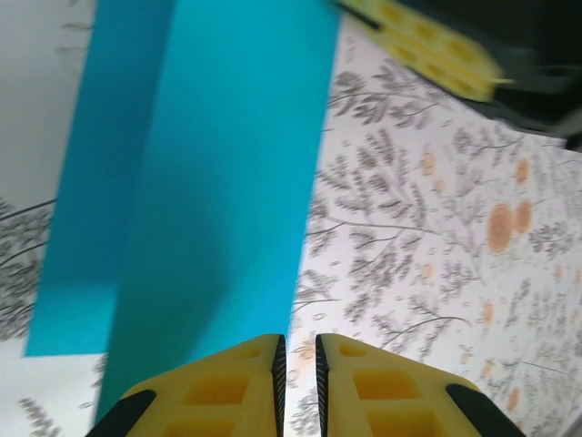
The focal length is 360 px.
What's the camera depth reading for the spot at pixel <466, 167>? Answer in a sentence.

It's about 9.5 in away.

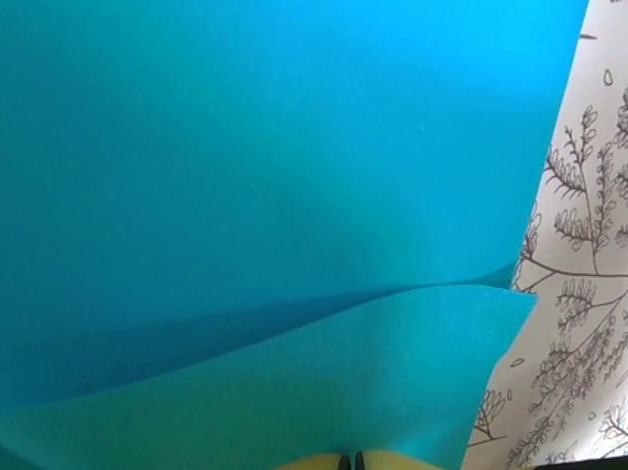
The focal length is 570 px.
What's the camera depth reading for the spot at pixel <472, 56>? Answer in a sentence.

It's about 3.2 in away.

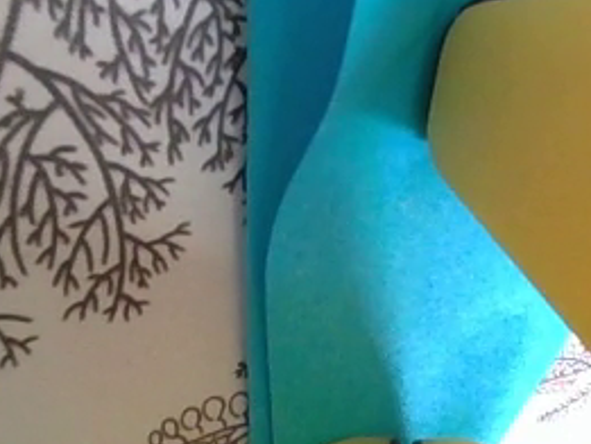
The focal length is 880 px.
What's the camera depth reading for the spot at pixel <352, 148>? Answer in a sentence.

It's about 3.1 in away.

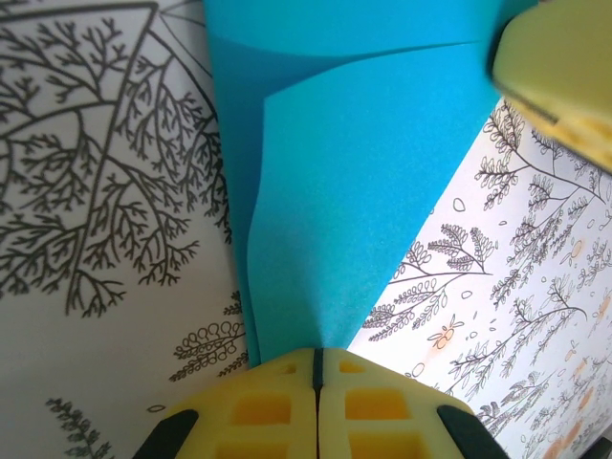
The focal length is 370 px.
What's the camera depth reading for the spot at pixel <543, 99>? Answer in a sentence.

It's about 3.4 in away.

